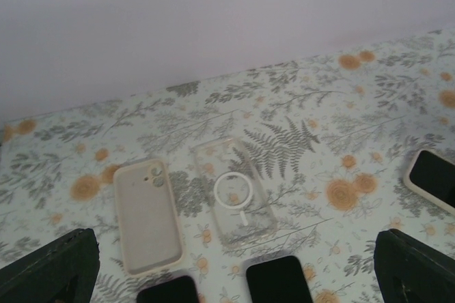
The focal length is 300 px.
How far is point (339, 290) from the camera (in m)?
0.355
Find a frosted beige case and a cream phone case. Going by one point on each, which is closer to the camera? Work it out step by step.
Frosted beige case: pixel (152, 248), depth ≈ 37.9 cm
Cream phone case: pixel (410, 185), depth ≈ 42.1 cm
Comparison: 37.9 < 42.1
Answer: frosted beige case
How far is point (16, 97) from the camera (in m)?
0.444
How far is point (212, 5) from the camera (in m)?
0.407
